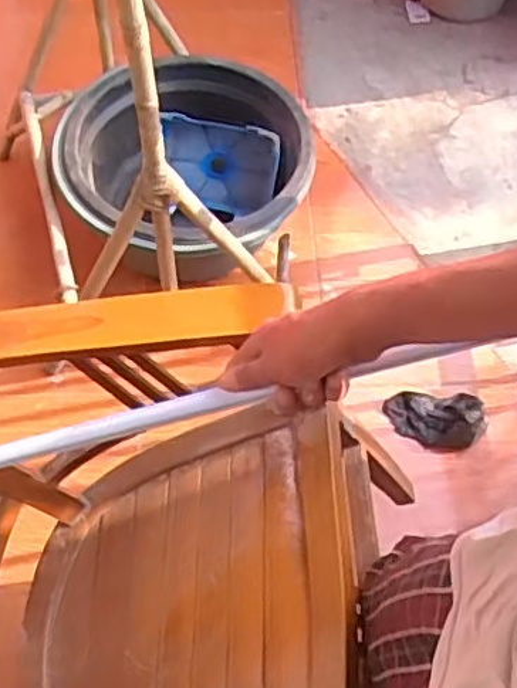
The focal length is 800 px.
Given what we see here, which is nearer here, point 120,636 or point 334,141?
point 120,636

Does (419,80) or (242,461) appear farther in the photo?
(419,80)

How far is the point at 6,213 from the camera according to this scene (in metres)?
2.138

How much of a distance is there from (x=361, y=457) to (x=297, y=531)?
0.659 feet

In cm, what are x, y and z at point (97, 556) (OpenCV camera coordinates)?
(-22.5, 29.8, 110.4)

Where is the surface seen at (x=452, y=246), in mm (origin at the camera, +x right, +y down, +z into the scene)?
(500, -253, 2087)

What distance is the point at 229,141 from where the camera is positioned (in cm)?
188.5

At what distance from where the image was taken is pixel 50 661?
3.456 ft

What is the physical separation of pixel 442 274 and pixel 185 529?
66.4 centimetres

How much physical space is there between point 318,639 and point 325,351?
1.727 ft

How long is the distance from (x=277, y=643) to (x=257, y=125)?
1211mm

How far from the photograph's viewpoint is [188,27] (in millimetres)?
2311

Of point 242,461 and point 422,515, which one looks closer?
point 242,461

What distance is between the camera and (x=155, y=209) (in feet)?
4.410

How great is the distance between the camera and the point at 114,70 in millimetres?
1940

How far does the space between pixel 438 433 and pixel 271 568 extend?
79.3 cm

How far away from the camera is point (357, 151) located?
7.280 ft

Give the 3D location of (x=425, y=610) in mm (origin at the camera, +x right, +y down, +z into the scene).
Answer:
(141, 226, 679)

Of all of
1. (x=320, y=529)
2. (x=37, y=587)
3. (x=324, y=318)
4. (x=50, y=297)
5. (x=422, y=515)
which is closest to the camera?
(x=324, y=318)

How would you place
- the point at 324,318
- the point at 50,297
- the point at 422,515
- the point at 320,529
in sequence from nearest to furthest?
the point at 324,318, the point at 320,529, the point at 422,515, the point at 50,297

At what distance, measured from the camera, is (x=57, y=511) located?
3.652ft

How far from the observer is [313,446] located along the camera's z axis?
41.31 inches

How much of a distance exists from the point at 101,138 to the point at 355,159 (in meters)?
0.707
